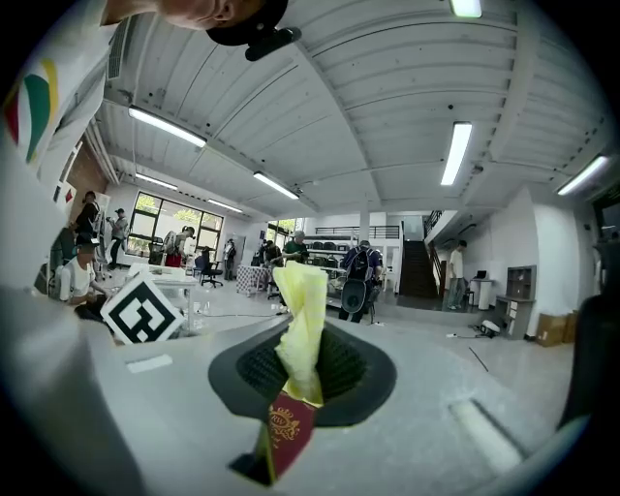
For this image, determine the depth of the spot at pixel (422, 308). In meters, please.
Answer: approx. 2.74 m
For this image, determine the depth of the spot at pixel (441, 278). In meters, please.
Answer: approx. 3.72 m
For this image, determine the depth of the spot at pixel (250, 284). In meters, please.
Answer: approx. 3.41 m
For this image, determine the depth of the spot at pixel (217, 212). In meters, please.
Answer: approx. 4.80 m
